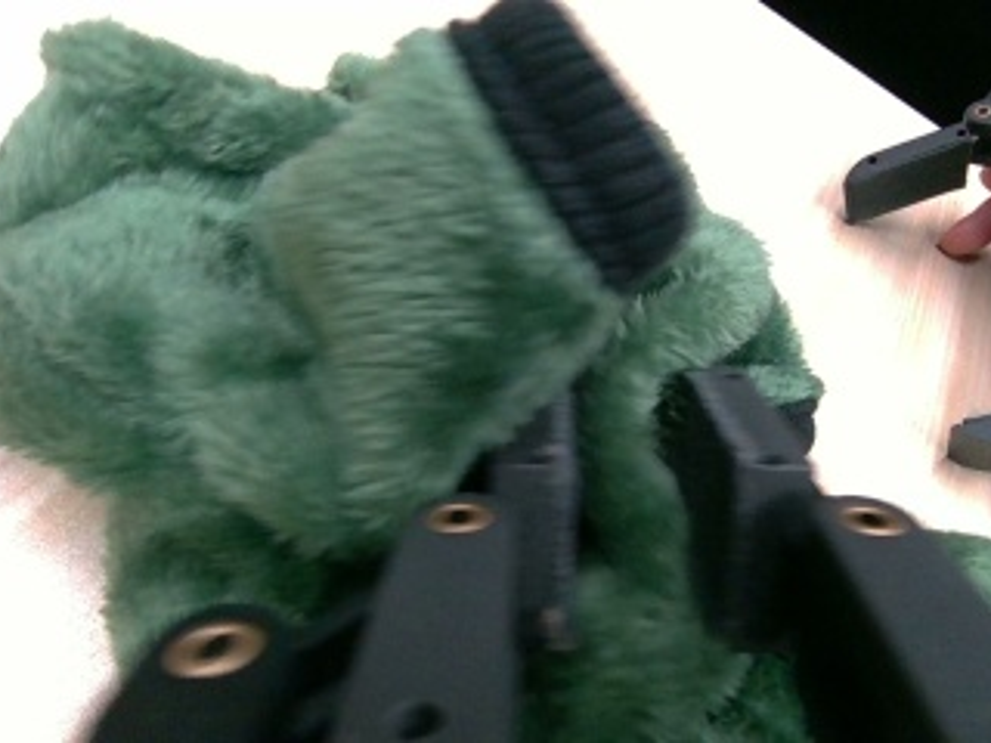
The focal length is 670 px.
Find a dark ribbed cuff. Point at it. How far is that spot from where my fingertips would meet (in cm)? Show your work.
Where the fingertips would meet: pixel (621, 416), depth ≈ 11.4 cm
Dark ribbed cuff: pixel (574, 131), depth ≈ 7.6 cm
Forward = object depth − fingertip depth = 7.6 − 11.4 = -3.8 cm
Right of the fingertips ≈ -0.8 cm
Down from the fingertips ≈ -3.4 cm
Straight-line distance = √(forward² + right² + down²) = √((-3.8)² + (-0.8)² + (-3.4)²) = 5.2 cm
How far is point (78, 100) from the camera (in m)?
0.087
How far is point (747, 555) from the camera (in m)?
0.077
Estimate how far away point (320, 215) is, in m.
0.076
